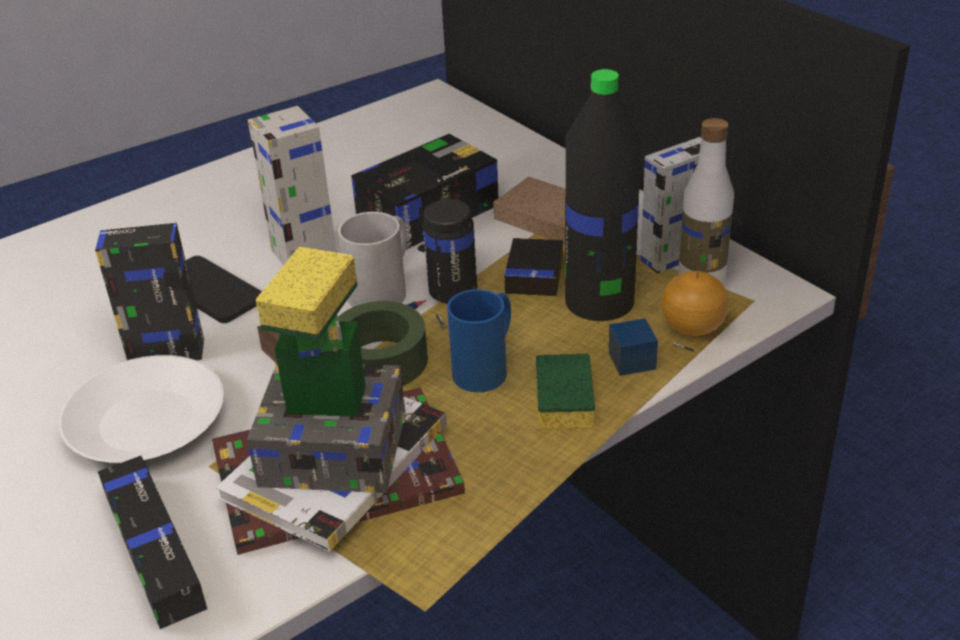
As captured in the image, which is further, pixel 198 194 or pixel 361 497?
pixel 198 194

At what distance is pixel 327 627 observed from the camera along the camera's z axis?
2.028 meters

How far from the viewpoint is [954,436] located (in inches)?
92.15

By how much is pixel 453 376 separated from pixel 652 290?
0.305 m

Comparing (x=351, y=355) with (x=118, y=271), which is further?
(x=118, y=271)

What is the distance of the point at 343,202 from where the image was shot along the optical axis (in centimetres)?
170.7

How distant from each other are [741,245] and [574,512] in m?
0.792

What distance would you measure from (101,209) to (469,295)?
0.681 metres

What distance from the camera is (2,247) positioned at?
64.93 inches

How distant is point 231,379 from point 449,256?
0.996 feet

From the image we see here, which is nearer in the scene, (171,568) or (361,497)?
(171,568)

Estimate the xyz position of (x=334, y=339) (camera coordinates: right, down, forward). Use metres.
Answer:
(-0.139, 0.019, 1.109)

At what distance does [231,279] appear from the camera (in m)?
1.545

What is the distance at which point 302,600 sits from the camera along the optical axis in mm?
1117

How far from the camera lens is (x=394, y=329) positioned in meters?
1.420

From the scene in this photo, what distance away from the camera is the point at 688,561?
2048 millimetres

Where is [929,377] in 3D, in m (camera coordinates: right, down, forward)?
(0.962, 0.123, 2.488)
